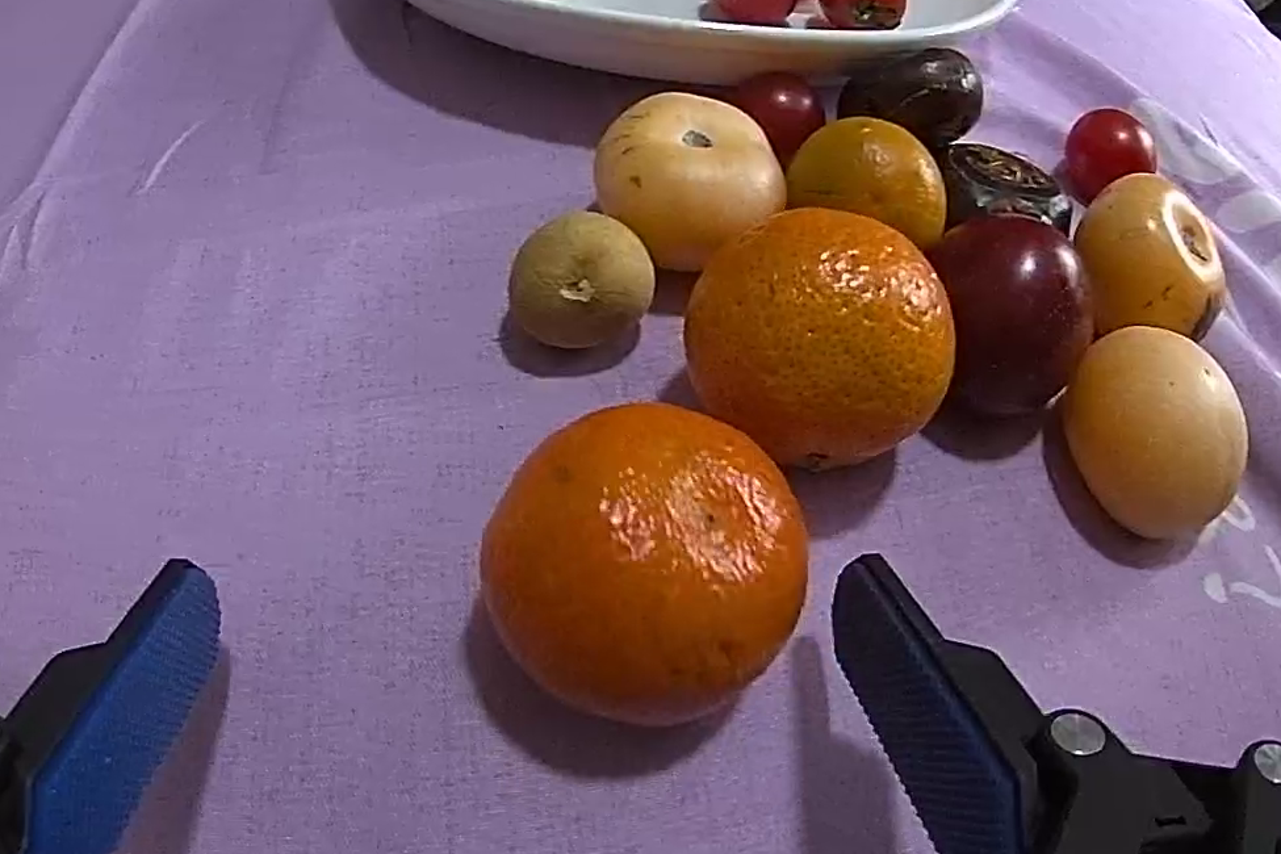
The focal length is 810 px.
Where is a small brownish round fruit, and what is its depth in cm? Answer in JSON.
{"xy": [581, 279], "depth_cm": 15.4}
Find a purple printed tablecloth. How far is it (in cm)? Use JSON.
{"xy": [26, 263], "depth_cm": 19.8}
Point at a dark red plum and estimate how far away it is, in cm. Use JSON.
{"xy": [1012, 312], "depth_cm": 13.3}
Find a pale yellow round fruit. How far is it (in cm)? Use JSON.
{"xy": [690, 180], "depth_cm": 16.2}
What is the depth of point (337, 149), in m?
0.222
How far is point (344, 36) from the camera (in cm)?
26.9
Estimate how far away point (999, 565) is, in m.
0.132
